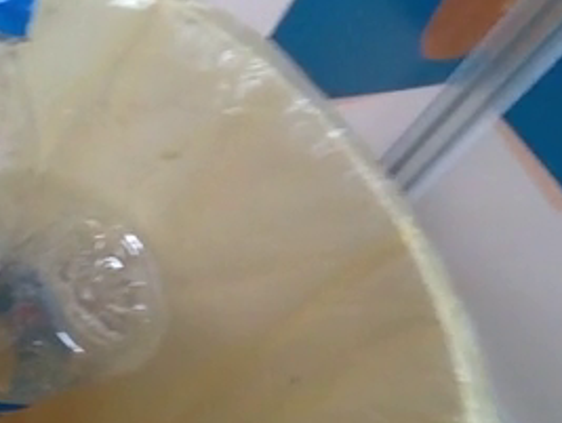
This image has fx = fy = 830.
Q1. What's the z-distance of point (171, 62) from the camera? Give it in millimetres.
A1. 283 millimeters

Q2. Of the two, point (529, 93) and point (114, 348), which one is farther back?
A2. Point (529, 93)

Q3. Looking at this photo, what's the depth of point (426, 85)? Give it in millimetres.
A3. 696 millimeters

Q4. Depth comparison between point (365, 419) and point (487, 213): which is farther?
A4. Point (487, 213)

